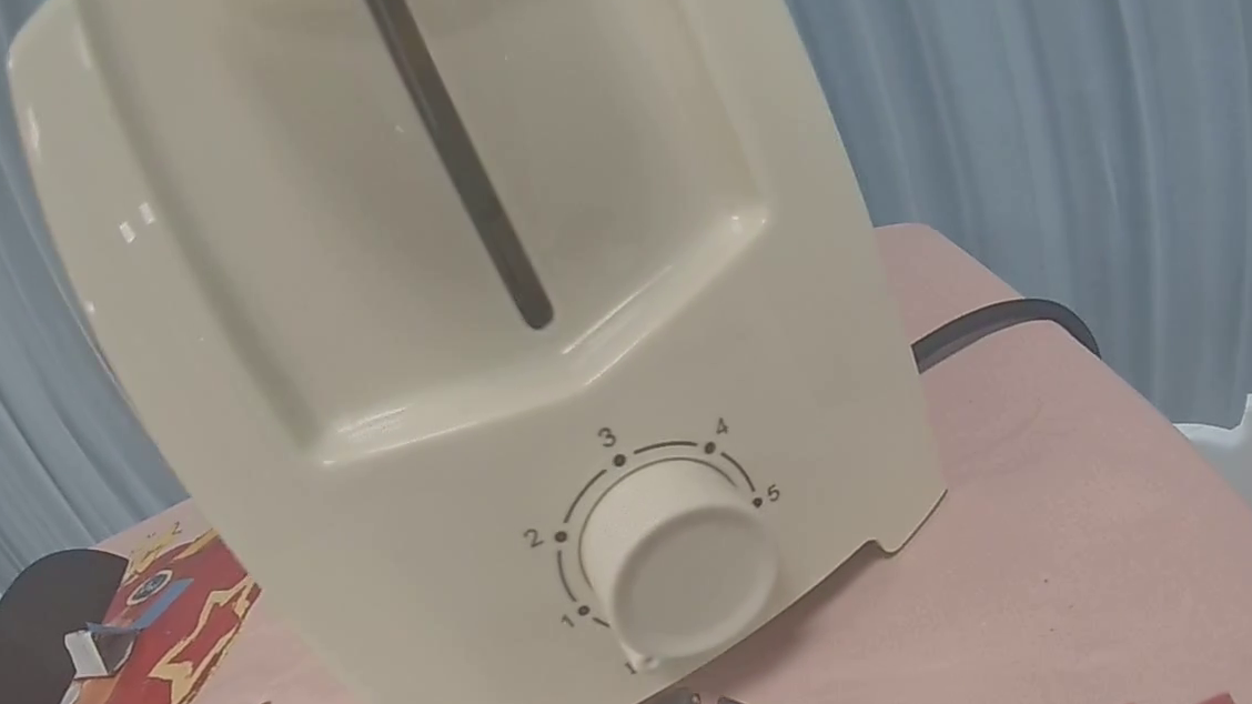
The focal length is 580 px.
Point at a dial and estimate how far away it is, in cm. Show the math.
Pixel: (684, 574)
Opposite edges: (598, 607), (757, 514)
Size in the image = √((757 − 598)² + (607 − 514)²) = 184 px
Physical size ≈ 2.7 cm
Distance = focal length × physical size ÷ size in the image = 580 × 2.7 ÷ 184 = 8.5 cm
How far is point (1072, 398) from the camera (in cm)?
14.4
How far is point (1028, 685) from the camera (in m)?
0.088
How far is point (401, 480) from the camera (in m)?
0.077
